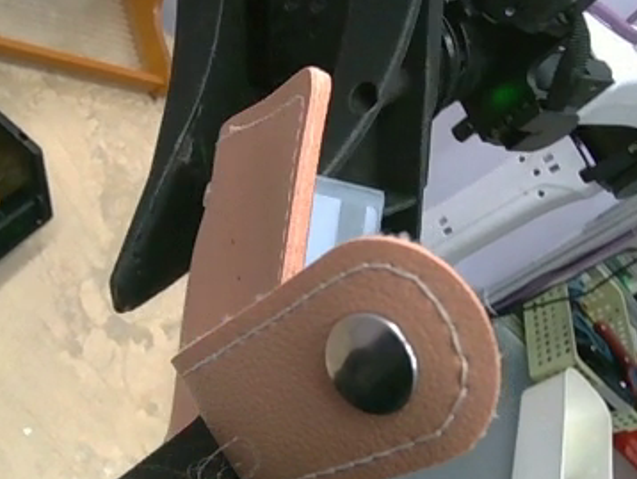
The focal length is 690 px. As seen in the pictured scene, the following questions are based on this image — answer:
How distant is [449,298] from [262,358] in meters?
0.024

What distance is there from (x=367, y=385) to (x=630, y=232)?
91.0 cm

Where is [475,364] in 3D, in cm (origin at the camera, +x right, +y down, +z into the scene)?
(1.6, 1.2, 6.8)

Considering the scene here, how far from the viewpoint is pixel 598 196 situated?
0.908 m

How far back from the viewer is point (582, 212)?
92.9 centimetres

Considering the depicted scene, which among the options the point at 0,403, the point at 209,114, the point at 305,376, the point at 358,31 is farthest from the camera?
the point at 0,403

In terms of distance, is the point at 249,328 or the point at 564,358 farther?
the point at 564,358

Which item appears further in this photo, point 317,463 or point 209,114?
point 209,114

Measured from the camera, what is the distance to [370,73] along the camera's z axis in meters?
0.201

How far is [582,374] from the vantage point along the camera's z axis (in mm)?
975

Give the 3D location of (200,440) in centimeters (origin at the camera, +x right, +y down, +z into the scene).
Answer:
(-1.6, 2.8, 9.5)

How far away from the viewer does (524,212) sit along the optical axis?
24.32 inches

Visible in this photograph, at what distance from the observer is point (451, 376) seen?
0.069m

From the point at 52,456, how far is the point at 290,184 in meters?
0.465

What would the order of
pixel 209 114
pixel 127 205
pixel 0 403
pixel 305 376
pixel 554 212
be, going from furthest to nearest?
1. pixel 554 212
2. pixel 127 205
3. pixel 0 403
4. pixel 209 114
5. pixel 305 376

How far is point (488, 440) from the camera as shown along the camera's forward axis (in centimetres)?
88.0

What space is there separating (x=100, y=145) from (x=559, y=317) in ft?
2.323

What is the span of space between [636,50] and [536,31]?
0.592 feet

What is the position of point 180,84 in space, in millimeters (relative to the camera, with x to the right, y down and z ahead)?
(-45, -51, 228)

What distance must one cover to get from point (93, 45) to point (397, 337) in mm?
776

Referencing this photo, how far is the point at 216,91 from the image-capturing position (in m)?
0.227

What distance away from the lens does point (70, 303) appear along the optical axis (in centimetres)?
58.0
